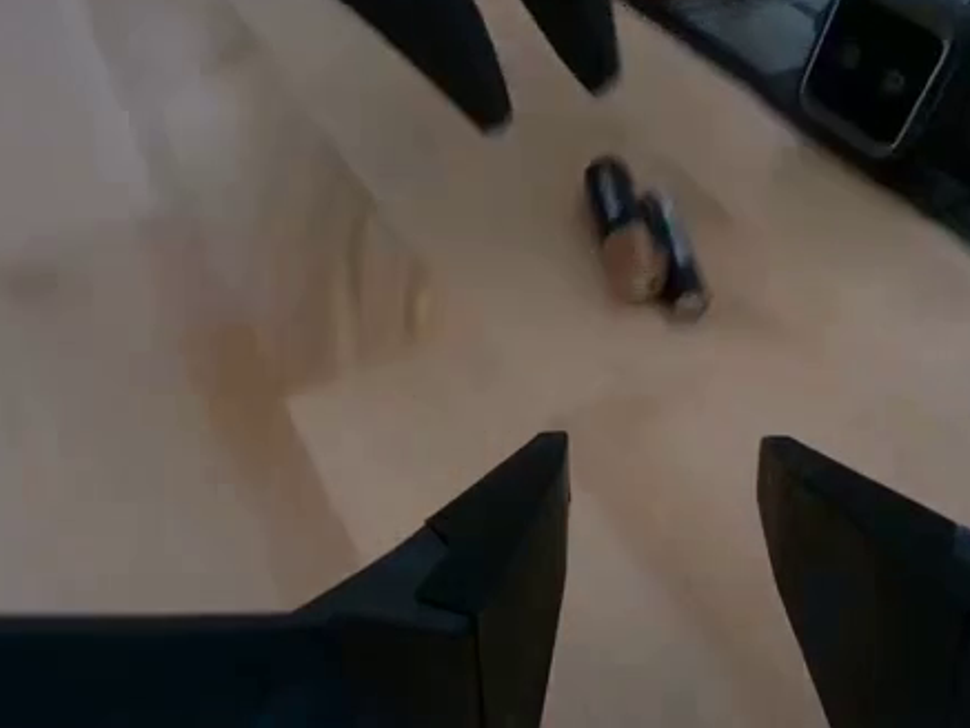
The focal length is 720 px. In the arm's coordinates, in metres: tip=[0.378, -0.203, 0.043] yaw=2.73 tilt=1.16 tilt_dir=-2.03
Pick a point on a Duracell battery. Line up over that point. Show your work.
Duracell battery: pixel (631, 258)
Where the gripper would land: (627, 593)
Error right in the image ~ 0.001 m
Error up in the image ~ 0.085 m
Image right, in the arm's axes = (cos(yaw), sin(yaw)) = (cos(2.73), sin(2.73)) = (-0.916, 0.400)
Image up, in the arm's axes = (-sin(yaw), cos(yaw)) = (-0.400, -0.916)
Move = error right * image right + error up * image up = 0.001 * (-0.916, 0.400) + 0.085 * (-0.400, -0.916) = (-0.035, -0.077) m
New position = tip + move = (0.378, -0.203) + (-0.035, -0.077) = (0.343, -0.280) m
Length of the move = sqrt((-0.035)**2 + (-0.077)**2) = 0.085 m
Already lined up (within 0.02 m)? 0.085 >= 0.02, so no
